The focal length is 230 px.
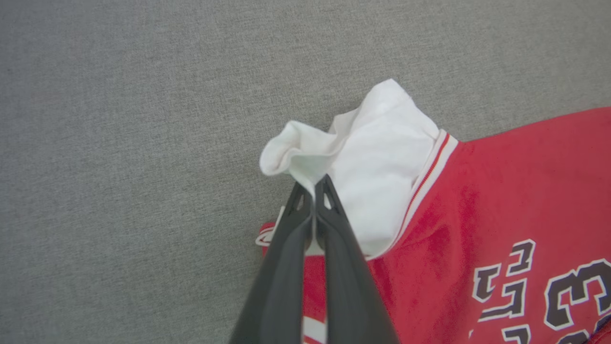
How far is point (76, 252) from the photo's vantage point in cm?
14.4

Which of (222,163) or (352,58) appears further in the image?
(352,58)

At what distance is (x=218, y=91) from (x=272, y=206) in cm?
9.1

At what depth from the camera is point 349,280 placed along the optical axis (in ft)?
0.201

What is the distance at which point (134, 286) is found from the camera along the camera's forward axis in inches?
5.66

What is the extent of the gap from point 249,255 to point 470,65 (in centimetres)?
22.9

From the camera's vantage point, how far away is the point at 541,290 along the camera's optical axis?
16.7 centimetres

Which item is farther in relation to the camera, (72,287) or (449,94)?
(449,94)

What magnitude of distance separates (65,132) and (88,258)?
0.089 meters

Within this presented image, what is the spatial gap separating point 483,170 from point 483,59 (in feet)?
0.324

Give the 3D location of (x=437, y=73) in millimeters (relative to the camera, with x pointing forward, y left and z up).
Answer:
(186, -106, 73)

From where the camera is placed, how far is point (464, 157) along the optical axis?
0.171m

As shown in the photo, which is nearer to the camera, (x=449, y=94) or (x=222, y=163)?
(x=222, y=163)

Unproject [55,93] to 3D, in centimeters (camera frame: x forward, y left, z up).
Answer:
(16.0, 18.4, 5.1)

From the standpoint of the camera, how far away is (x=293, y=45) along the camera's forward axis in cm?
18.0

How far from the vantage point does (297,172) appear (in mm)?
91

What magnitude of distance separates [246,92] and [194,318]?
0.155 metres

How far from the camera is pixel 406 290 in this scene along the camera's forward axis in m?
0.153

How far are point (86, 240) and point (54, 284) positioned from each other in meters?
0.035

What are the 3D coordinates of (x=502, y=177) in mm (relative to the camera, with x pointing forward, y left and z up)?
(172, -149, -11)

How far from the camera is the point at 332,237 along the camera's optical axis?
7.4cm
